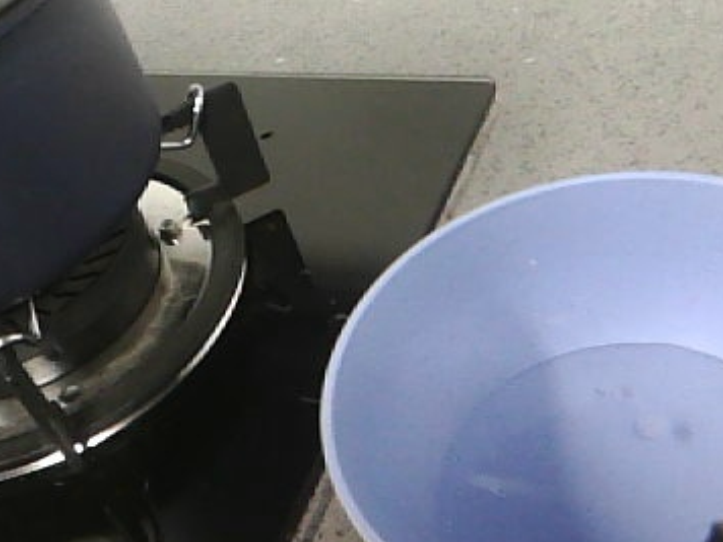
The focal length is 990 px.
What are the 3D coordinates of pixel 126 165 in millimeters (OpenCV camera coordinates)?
(-78, -35, 340)

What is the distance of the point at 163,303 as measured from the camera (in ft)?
1.279

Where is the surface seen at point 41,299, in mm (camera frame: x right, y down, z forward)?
(-110, 10, 351)

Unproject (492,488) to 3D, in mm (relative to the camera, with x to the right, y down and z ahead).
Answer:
(39, 65, 292)

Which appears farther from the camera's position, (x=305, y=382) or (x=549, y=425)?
(x=305, y=382)

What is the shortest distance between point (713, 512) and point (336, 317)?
16.1 centimetres

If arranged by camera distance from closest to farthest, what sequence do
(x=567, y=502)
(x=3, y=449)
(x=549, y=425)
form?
(x=567, y=502), (x=549, y=425), (x=3, y=449)

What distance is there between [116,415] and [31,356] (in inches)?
1.42

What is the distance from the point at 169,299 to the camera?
0.391 metres

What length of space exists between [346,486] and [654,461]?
10.9cm

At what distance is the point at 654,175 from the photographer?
0.979ft

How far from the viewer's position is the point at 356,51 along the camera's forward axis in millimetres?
521

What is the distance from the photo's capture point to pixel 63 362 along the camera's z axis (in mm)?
363

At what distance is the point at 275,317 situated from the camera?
1.262 feet

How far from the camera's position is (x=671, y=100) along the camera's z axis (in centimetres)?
43.2

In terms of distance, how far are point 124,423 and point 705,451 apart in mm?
196

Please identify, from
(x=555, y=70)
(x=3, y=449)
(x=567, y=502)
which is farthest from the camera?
(x=555, y=70)

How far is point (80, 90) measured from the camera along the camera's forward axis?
31.3cm

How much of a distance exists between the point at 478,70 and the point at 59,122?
23.5cm

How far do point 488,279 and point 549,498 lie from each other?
0.236 feet

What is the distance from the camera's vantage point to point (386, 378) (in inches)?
11.47

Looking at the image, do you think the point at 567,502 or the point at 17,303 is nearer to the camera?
the point at 567,502

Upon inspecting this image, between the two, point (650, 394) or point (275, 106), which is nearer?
point (650, 394)
